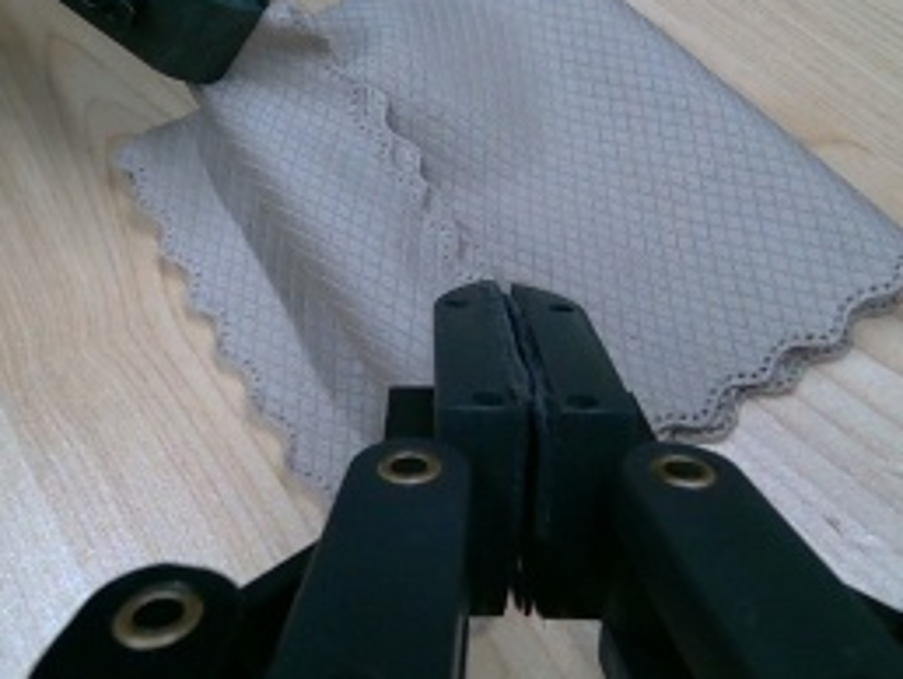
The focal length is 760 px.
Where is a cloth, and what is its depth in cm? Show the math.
Location: (463, 131)
Edge pixels: (274, 419), (695, 61)
Apparent size = sqrt((695 - 274)^2 + (419 - 61)^2) = 553 px
Physical size: about 11.6 cm
Depth = focal length * physical size / apparent size = 760 * 11.6 / 553 = 15.9 cm
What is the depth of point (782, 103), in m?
0.174
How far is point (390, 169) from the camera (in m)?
0.149
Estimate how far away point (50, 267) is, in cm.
15.9
